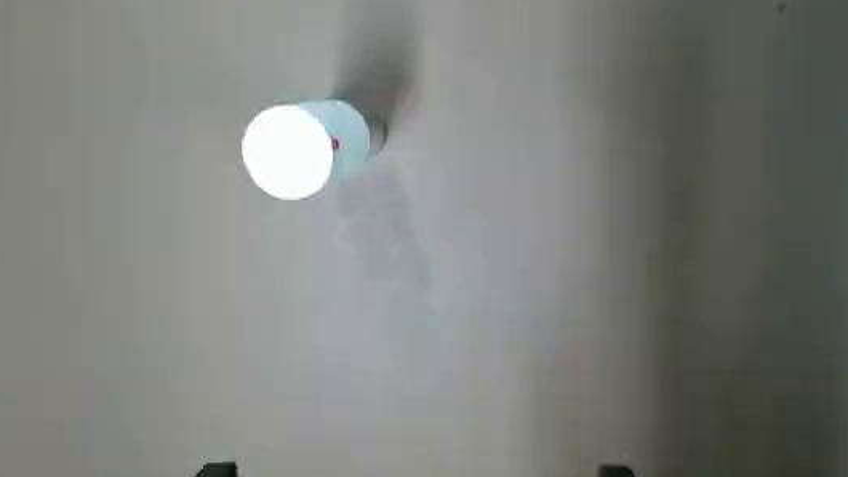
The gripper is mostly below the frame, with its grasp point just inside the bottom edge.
Distance from the claw tips to the oil pot at 301,146 is estimated at 29.3 cm.
